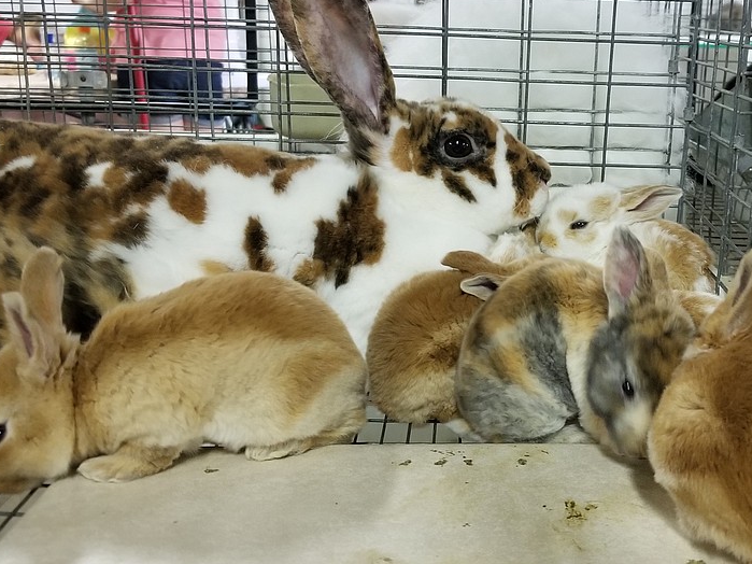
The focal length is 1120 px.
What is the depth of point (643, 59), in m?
0.806
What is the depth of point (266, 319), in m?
0.513
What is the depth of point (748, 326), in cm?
48.4
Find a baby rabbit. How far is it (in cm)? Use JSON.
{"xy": [159, 380], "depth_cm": 49.2}
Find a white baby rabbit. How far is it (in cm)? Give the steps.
Location: (632, 210)
Opposite edges: (545, 206), (713, 254)
Apparent span = √((713 − 545)² + (254 − 206)²) = 175 px
True span ≈ 11.2 cm
Distance from the camera = focal length × true span ÷ apparent span = 1120 × 11.2 ÷ 175 = 71.7 cm
